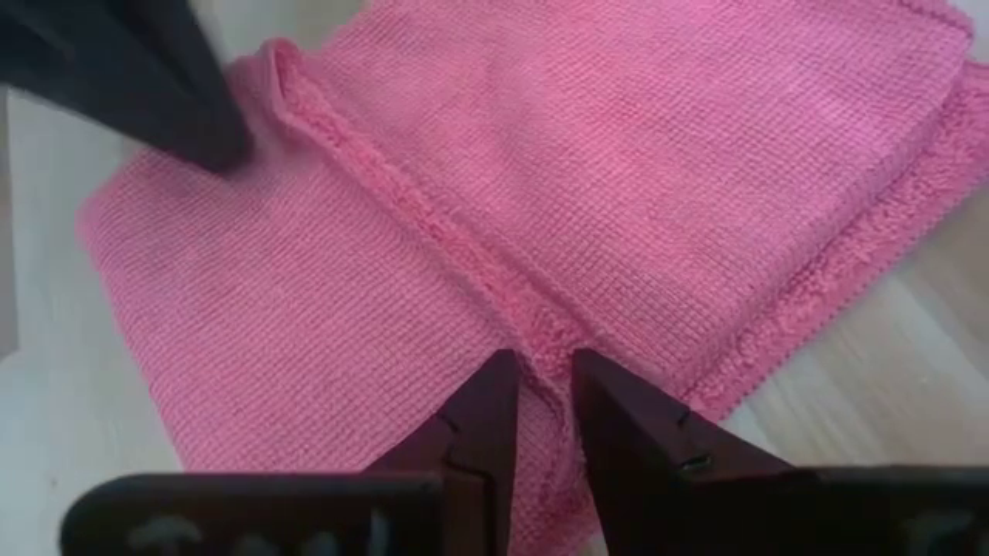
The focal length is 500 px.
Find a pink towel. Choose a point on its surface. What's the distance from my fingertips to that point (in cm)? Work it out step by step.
Where the fingertips would meet: at (544, 365), depth ≈ 10.9 cm
Pink towel: at (629, 176), depth ≈ 12.3 cm
Forward = object depth - fingertip depth = 12.3 - 10.9 = 1.4 cm
Right of the fingertips ≈ 2.2 cm
Down from the fingertips ≈ -4.4 cm
Distance = sqrt(forward^2 + right^2 + down^2) = sqrt(1.4^2 + 2.2^2 + (-4.4)^2) = 5.1 cm
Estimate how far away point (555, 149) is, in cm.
12.8
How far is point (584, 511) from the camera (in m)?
0.105
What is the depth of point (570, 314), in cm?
11.6
